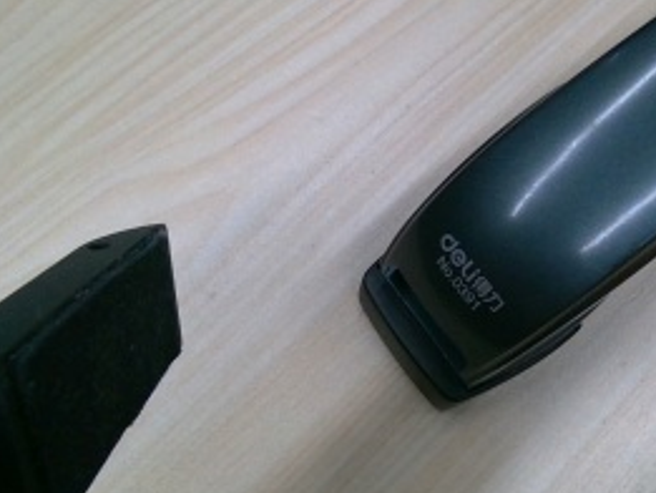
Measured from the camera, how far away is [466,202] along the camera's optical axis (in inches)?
4.64

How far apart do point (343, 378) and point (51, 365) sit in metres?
0.103

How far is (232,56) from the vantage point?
0.667 ft

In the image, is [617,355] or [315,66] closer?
[617,355]

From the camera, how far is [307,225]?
0.587ft

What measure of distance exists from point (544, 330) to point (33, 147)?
0.174 m

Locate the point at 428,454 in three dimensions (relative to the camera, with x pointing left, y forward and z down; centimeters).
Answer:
(-2.9, 15.2, 5.9)

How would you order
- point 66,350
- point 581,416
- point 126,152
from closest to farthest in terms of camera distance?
point 66,350 < point 581,416 < point 126,152

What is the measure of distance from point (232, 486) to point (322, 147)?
0.108 m

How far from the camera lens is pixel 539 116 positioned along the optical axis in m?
0.114

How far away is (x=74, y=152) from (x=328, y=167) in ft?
0.279

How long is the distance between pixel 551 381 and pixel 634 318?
3.4 cm

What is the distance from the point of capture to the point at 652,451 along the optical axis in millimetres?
146

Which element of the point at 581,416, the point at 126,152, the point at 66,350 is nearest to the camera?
the point at 66,350

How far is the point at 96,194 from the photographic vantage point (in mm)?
189

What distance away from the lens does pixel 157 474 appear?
0.158 m

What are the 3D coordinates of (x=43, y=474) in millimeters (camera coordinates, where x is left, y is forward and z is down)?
(32, 68, 26)

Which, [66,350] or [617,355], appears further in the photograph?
[617,355]

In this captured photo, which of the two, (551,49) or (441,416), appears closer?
(441,416)

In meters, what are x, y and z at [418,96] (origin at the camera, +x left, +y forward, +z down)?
(-0.033, 0.192, -0.053)

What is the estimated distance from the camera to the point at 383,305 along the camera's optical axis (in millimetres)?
154

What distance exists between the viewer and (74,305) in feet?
0.240
